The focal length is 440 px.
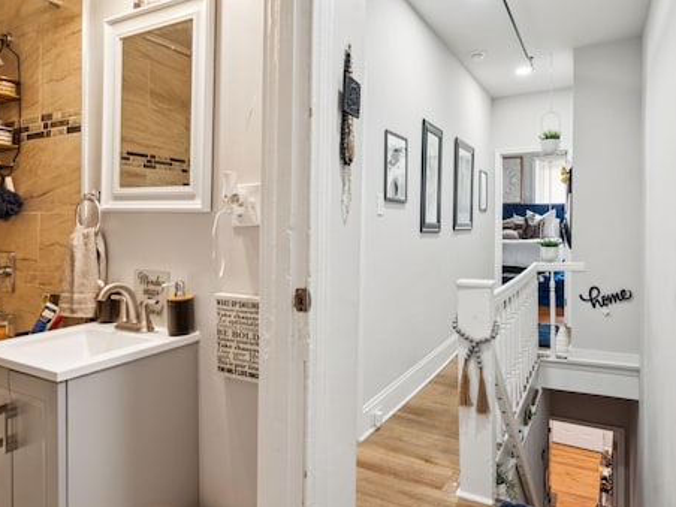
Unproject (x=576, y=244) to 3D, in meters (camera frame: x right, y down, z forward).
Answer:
(2.06, -0.08, 3.54)

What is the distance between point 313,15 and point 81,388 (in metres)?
1.19

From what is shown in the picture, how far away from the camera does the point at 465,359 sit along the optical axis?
190 cm

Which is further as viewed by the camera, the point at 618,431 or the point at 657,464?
the point at 618,431

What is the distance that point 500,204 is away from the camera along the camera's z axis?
515 cm

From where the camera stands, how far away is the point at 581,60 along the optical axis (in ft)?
11.5

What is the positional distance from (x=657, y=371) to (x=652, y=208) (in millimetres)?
978

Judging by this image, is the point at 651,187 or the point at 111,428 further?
the point at 651,187

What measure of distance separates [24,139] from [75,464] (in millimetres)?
1503

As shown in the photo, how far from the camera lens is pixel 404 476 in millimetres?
2129

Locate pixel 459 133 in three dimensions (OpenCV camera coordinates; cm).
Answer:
(118, -115, 402)

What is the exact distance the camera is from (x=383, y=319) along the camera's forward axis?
267 centimetres

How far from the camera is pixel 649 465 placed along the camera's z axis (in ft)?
8.54

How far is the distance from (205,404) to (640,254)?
3.32 metres

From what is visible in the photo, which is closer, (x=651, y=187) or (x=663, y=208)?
(x=663, y=208)

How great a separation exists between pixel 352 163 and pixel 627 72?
11.2 feet

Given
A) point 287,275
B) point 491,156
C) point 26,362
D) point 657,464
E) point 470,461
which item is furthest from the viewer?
point 491,156

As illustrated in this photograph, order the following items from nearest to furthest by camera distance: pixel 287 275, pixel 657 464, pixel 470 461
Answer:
pixel 287 275, pixel 470 461, pixel 657 464

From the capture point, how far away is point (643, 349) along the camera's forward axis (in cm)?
297

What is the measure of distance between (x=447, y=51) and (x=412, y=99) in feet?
3.53

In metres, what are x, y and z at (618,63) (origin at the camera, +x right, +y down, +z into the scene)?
(2.34, -1.59, 3.33)

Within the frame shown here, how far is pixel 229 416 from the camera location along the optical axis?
5.01 feet

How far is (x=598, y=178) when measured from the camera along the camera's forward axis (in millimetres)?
3427
